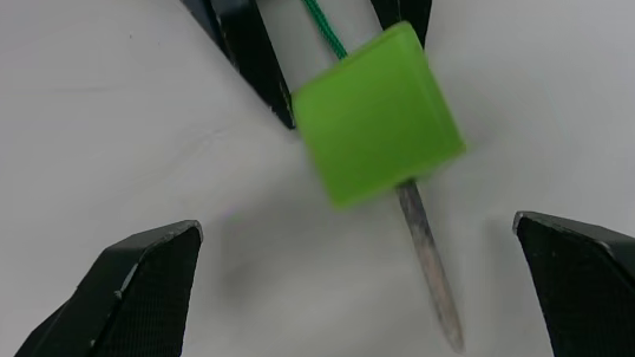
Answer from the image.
The breadth of the lime green block is about 33 millimetres.
In this image, the depth of the lime green block is roughly 101 millimetres.
